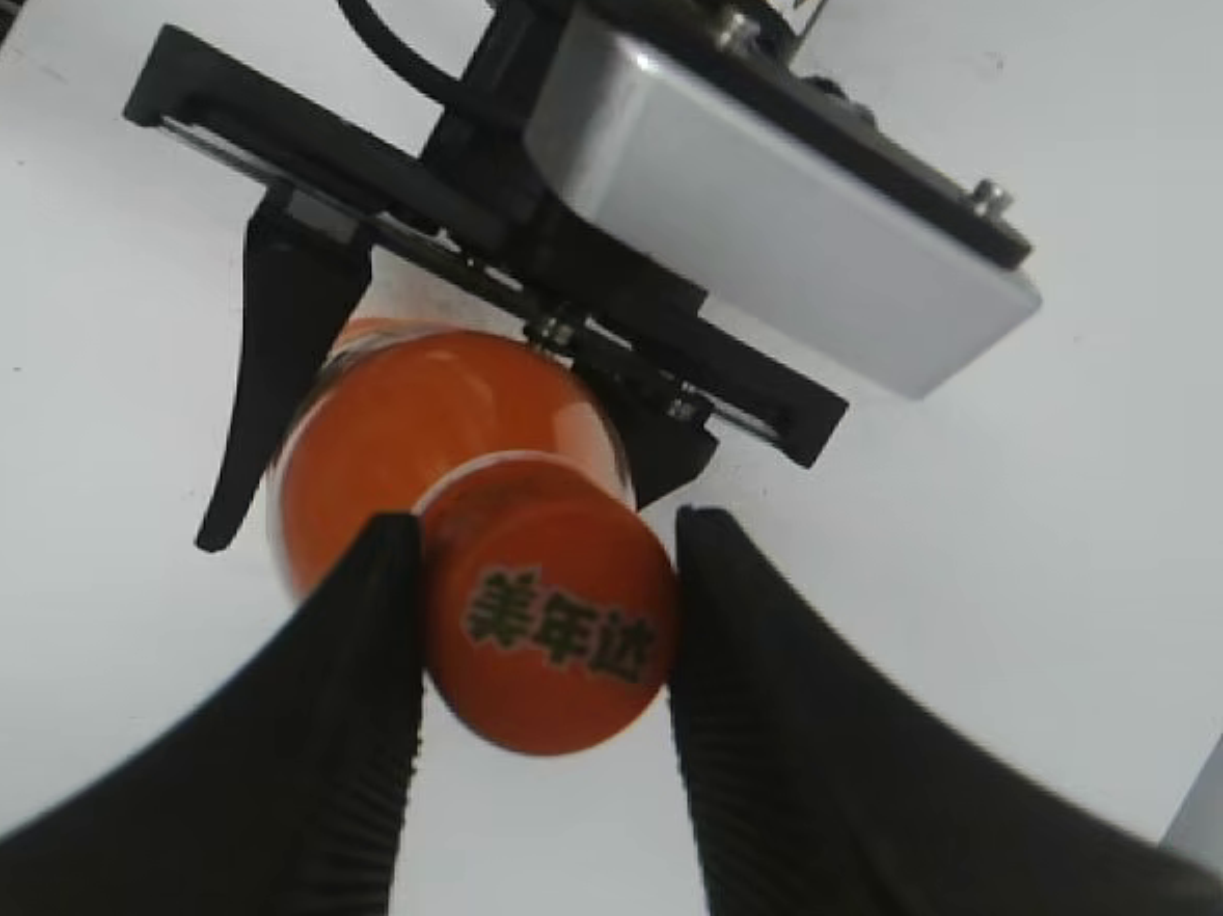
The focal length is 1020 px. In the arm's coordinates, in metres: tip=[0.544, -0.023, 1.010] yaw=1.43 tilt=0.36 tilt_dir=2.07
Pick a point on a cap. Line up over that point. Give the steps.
Cap: pixel (555, 636)
Where the gripper would land: (553, 593)
Offset right in the picture ~ -0.003 m
Offset up in the picture ~ 0.001 m
Picture right, in the arm's axes = (cos(yaw), sin(yaw)) = (cos(1.43), sin(1.43)) = (0.140, 0.990)
Picture up, in the arm's axes = (-sin(yaw), cos(yaw)) = (-0.990, 0.140)
Move = offset right * picture right + offset up * picture up = -0.003 * (0.140, 0.990) + 0.001 * (-0.990, 0.140) = (-0.001, -0.003) m
New position = tip + move = (0.544, -0.023) + (-0.001, -0.003) = (0.543, -0.026) m
Length of the move = sqrt((-0.001)**2 + (-0.003)**2) = 0.003 m
Lined up already (within 0.02 m)? 0.003 < 0.02, so yes
